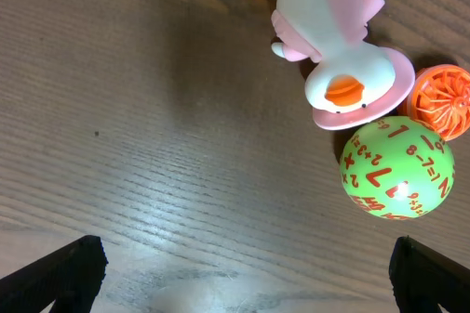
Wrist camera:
To aim the arm at the pink-and-white duck toy, jog it 7 cm right and 3 cm up.
From the fingertips, the distance to the green numbered ball comes to 11 cm.
The gripper's remaining advance to be level with the pink-and-white duck toy is 10 cm.
